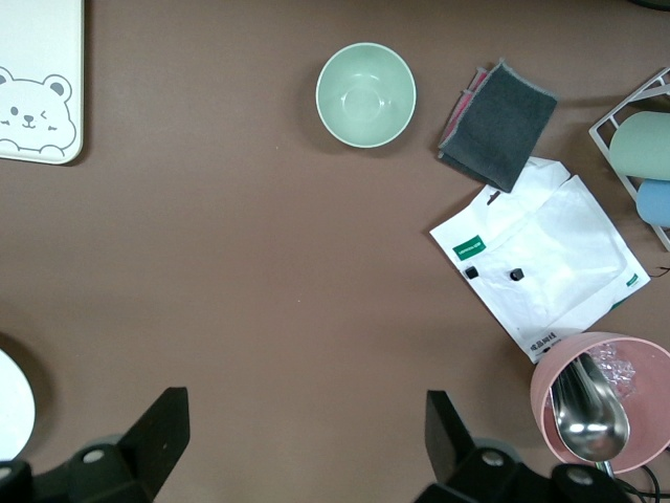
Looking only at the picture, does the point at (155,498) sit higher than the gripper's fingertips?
no

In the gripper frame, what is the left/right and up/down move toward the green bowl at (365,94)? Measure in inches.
2 right; 9 up

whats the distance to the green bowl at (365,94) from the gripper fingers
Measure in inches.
18

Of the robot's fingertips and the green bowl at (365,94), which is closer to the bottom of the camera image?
the robot's fingertips

